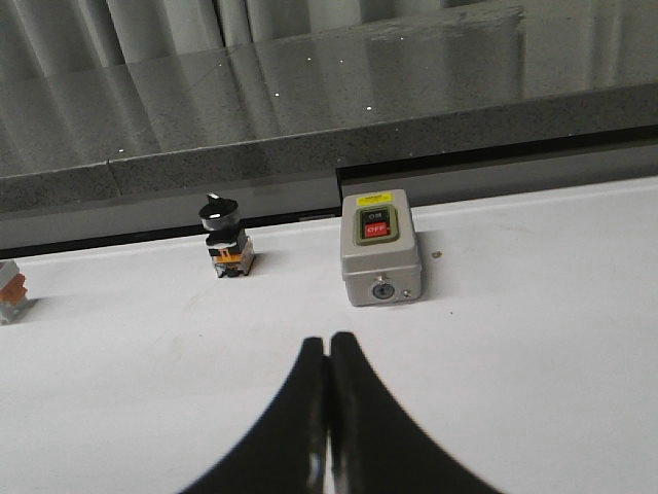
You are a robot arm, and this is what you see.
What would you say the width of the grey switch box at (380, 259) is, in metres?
About 0.056 metres

